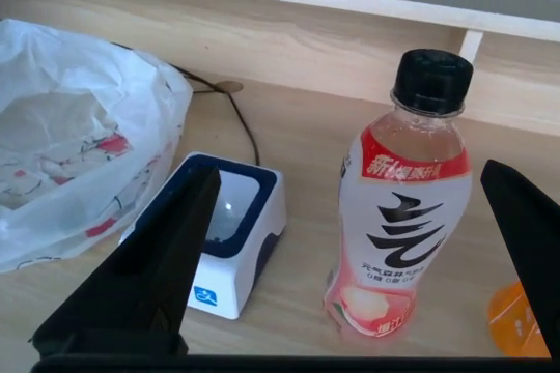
Q: Imagine wiping the image blank with a sideways stroke beginning at the left border. Does the bottle @ [407, 179] vanish ahead of the centre point?
a: yes
b: no
A: b
Q: For someone being photographed and looking back at this camera, is the bag @ [93, 98] on their left or right?
a: left
b: right
A: b
